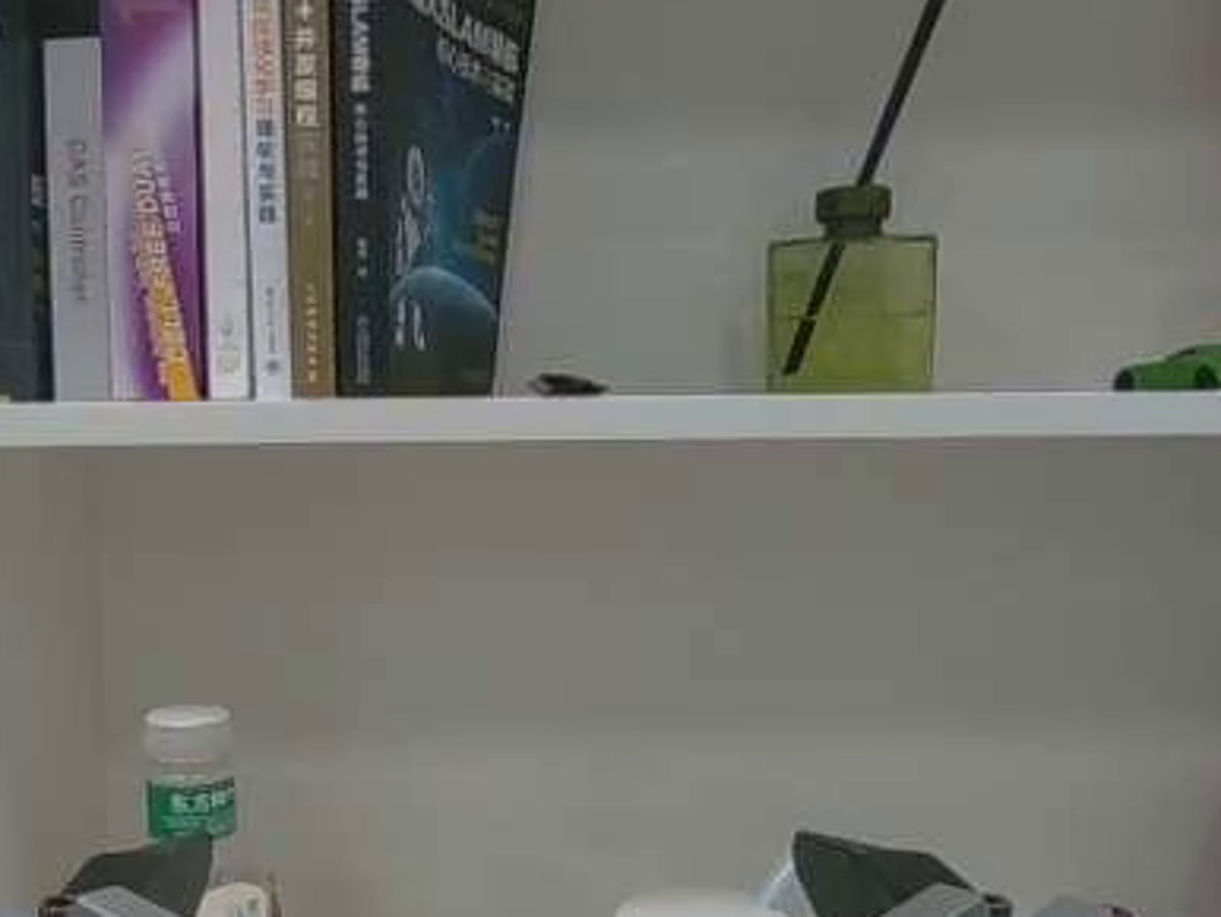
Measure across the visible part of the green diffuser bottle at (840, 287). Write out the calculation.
Actual span ≈ 8.7 cm
Edges: (770, 287), (934, 287)
Span in the image = 934 − 770 = 164 px
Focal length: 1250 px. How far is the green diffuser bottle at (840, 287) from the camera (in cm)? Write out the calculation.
Distance from the camera = focal length × actual span / span in the image = 1250 × 8.7 / 164 = 66.3 cm
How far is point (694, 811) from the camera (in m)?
0.79
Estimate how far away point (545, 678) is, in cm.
77.8
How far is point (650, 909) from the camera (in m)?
0.57
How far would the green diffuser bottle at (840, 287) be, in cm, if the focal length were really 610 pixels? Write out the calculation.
Distance from the camera = focal length × actual span / span in the image = 610 × 8.7 / 164 = 32.4 cm
